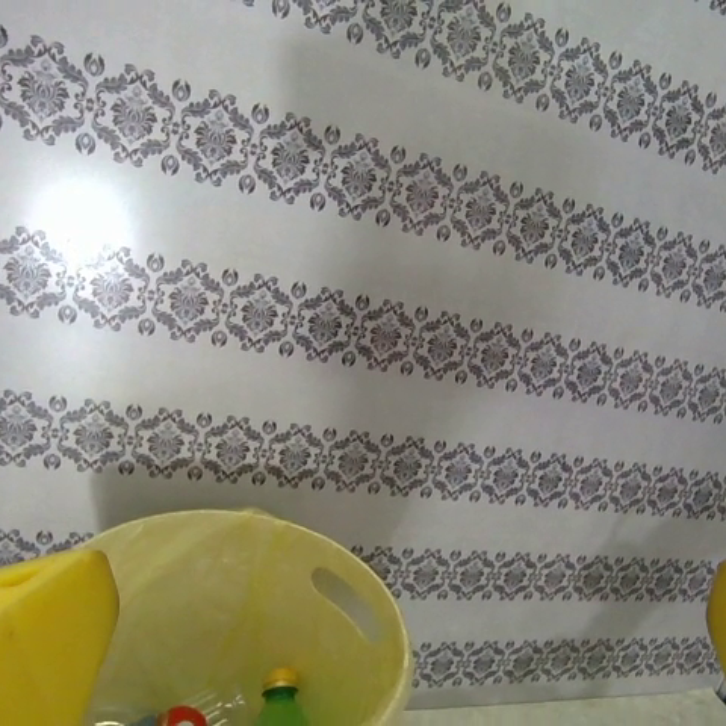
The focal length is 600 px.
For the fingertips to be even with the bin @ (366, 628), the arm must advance 11 inches.
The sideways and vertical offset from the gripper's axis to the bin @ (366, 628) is 1 inch to the left and 14 inches down.
